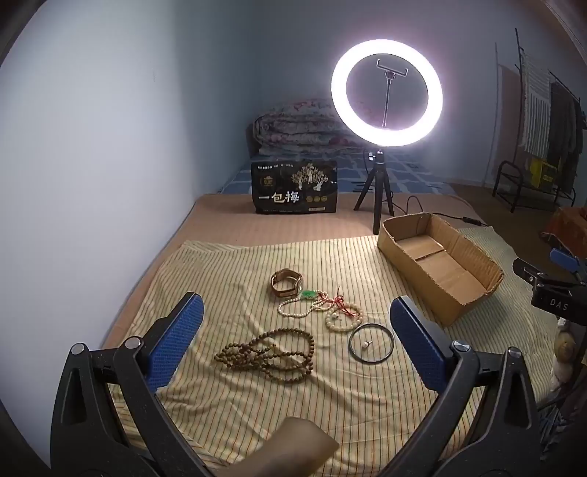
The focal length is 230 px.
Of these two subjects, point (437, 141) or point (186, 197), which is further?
point (437, 141)

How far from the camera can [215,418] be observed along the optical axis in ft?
0.681

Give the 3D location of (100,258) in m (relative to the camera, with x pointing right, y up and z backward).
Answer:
(-0.376, -0.050, -0.317)

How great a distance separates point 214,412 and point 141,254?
0.392 meters

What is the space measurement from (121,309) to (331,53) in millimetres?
1775

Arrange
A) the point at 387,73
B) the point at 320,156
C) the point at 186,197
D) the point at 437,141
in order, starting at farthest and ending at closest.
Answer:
1. the point at 437,141
2. the point at 320,156
3. the point at 186,197
4. the point at 387,73

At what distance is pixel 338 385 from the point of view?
251 mm

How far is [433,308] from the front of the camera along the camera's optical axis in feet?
1.055

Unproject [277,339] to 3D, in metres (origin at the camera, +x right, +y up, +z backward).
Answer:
(-0.026, -0.165, -0.320)

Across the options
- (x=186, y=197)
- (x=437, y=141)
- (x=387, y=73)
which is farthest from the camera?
(x=437, y=141)

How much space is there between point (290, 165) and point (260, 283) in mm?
329

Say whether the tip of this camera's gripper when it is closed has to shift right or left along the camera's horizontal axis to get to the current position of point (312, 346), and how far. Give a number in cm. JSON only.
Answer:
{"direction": "right", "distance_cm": 2.6}

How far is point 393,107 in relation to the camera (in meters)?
0.425

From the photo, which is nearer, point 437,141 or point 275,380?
point 275,380

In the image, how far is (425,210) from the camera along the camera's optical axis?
2.110 feet

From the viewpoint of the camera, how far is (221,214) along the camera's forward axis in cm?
65.5

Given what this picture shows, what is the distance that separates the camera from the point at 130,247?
1.346ft

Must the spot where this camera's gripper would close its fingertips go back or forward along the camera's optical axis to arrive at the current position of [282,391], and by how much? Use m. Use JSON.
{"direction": "forward", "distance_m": 0.119}

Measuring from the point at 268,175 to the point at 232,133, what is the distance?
21.75 inches

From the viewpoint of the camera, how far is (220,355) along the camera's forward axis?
0.286 metres

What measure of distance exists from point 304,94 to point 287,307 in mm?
1506

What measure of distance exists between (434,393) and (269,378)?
0.781ft

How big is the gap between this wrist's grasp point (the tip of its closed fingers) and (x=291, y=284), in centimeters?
29.4

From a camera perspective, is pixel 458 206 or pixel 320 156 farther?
pixel 320 156

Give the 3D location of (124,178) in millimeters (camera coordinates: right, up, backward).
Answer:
(-368, 117, -379)

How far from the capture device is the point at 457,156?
64.60 inches

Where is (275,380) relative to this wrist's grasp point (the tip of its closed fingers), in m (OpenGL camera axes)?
(-0.026, -0.170, -0.133)
